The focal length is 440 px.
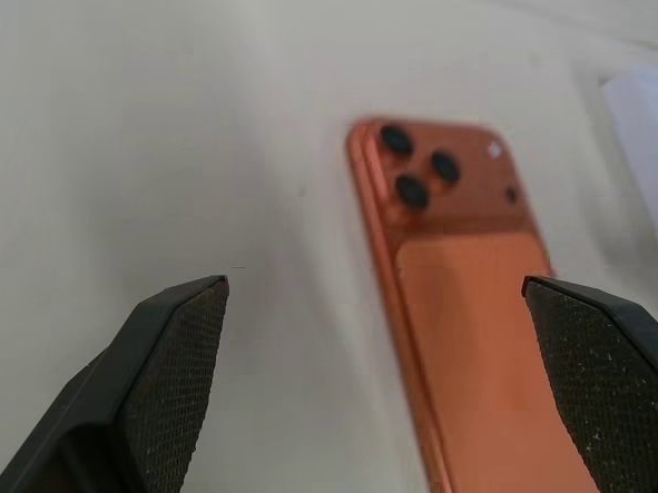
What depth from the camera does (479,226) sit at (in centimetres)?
16.1

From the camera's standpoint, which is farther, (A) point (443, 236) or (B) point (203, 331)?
(A) point (443, 236)

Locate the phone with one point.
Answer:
(471, 317)

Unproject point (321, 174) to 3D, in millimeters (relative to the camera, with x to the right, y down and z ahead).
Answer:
(-3, -24, 148)

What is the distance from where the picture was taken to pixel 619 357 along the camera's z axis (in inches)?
2.63

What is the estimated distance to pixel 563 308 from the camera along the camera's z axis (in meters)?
0.085

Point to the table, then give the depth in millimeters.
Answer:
[179, 117], 133 millimeters

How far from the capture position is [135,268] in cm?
11.3

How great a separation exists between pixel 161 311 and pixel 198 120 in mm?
80

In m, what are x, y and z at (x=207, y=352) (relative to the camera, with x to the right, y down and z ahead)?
(-0.024, 0.021, 0.087)

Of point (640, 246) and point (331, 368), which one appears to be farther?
point (640, 246)

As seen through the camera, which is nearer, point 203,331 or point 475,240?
point 203,331

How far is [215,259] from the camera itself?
122 millimetres

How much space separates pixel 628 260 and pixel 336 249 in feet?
0.523

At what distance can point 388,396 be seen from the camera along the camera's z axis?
0.133 m

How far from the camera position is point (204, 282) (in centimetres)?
9.3

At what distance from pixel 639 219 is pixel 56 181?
10.22 inches

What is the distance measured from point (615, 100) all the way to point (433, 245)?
17.7cm

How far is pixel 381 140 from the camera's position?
0.153 m
